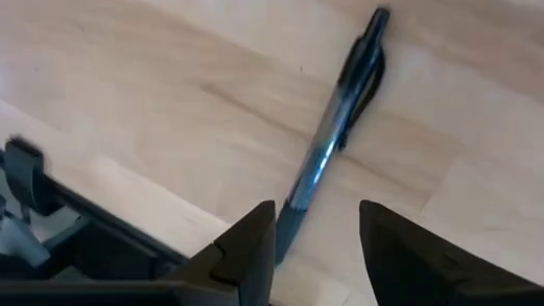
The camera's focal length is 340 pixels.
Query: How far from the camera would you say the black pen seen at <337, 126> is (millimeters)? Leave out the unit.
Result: 132
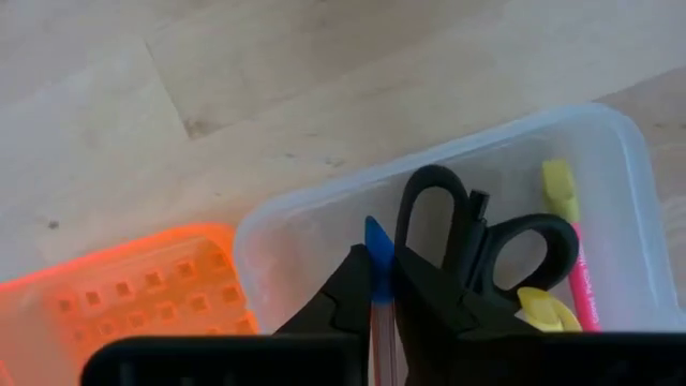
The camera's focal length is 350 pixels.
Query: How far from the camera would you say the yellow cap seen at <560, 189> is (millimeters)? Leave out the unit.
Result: 125
